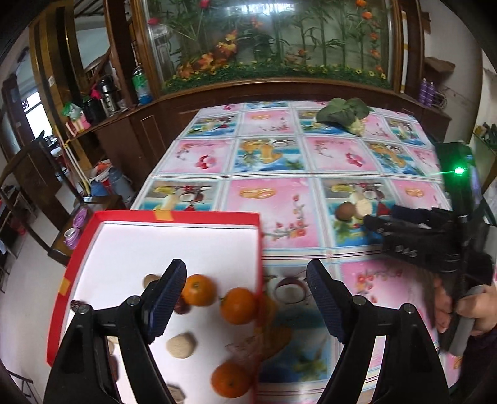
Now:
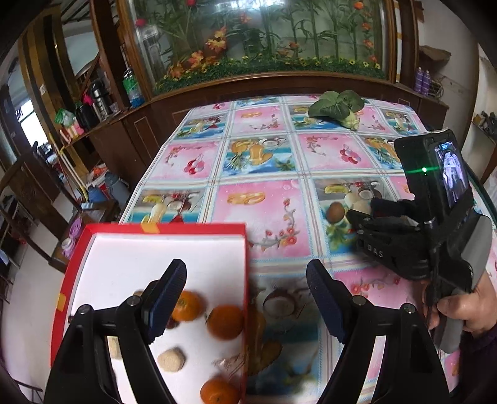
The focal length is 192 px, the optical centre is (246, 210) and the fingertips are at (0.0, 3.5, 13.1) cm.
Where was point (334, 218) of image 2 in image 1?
[344, 214]
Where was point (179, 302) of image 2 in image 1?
[192, 287]
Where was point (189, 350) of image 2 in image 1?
[200, 335]
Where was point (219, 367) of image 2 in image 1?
[232, 350]
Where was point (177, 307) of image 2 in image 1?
[190, 290]
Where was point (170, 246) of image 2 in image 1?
[182, 234]
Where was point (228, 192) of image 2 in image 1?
[240, 187]
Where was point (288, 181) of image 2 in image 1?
[297, 179]
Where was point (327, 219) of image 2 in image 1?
[336, 215]
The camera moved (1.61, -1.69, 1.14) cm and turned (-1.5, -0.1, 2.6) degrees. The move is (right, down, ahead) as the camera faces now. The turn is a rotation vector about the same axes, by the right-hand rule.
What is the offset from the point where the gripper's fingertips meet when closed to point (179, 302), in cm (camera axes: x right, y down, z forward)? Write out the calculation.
In image 1: (192, 287)
Lens distortion: too large to triangulate
Estimated depth ≈ 15.3 cm
Right of the camera ≈ -6.1 cm
Down from the camera ≈ 8.4 cm
Offset = (right, down, depth) − fingertips = (-6.1, 8.4, 15.3) − (0.0, 3.5, 13.1) = (-6.1, 4.9, 2.2) cm
Would closing now pinch that exact spot? no
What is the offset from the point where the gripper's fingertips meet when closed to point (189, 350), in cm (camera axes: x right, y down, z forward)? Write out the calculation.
In image 1: (200, 335)
Lens distortion: too large to triangulate
Estimated depth ≈ 14.2 cm
Right of the camera ≈ -5.5 cm
Down from the camera ≈ 13.4 cm
Offset = (right, down, depth) − fingertips = (-5.5, 13.4, 14.2) − (0.0, 3.5, 13.1) = (-5.5, 9.9, 1.1) cm
Would closing now pinch that exact spot? no
